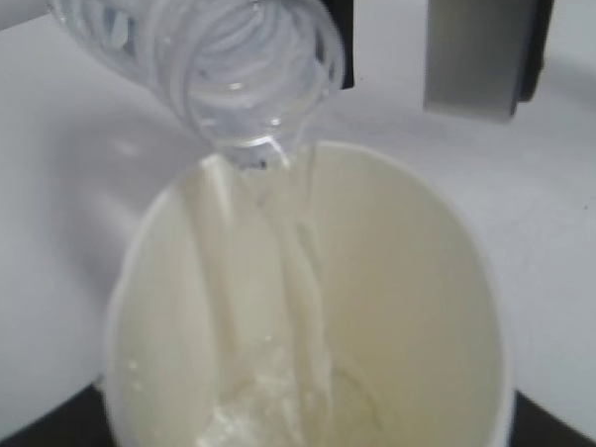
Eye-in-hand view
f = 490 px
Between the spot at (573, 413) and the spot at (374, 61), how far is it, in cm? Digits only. 27.3
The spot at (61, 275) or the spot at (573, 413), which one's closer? spot at (573, 413)
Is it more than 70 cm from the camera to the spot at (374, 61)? no
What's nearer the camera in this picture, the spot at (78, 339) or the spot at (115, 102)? spot at (78, 339)
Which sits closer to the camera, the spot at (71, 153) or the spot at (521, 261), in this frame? spot at (521, 261)
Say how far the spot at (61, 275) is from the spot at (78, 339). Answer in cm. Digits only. 3.8
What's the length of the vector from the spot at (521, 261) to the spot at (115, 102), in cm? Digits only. 26.9
